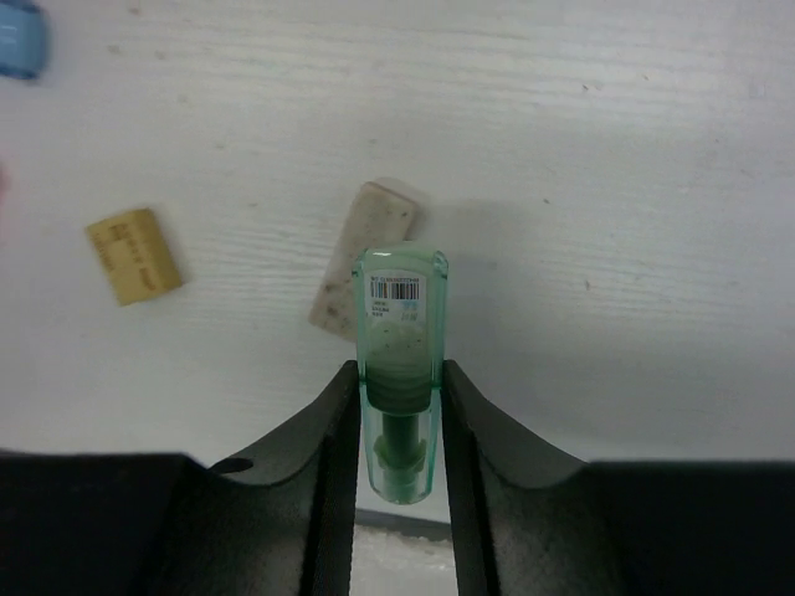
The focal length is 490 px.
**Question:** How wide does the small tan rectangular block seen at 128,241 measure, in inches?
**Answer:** about 0.9 in

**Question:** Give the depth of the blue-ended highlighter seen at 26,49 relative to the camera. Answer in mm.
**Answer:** about 167 mm

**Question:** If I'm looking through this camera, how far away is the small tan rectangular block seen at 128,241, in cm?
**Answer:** about 17.8 cm

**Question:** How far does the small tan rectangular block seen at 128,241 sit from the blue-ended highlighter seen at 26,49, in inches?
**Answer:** about 2.8 in

